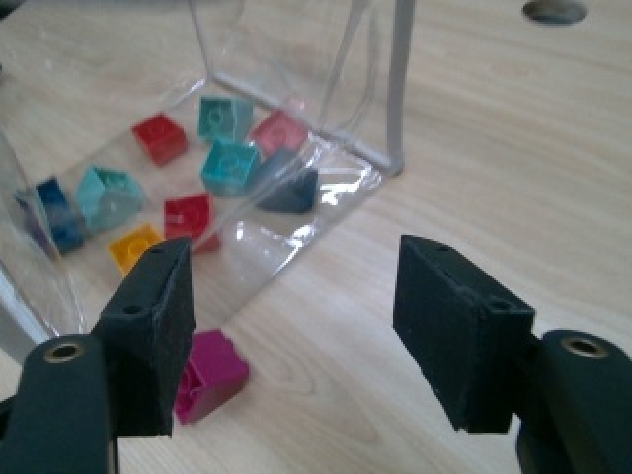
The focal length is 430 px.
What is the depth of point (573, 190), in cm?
26.5
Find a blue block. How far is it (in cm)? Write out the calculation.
Position in the image: (109, 192)
Opposite edges: (93, 165), (122, 222)
Size in the image = √((122 - 93)² + (222 - 165)²) = 64 px
True size ≈ 4.4 cm
Distance from the camera = focal length × true size / size in the image = 430 × 4.4 / 64 = 29.6 cm
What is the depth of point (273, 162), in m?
0.305
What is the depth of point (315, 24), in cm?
41.9
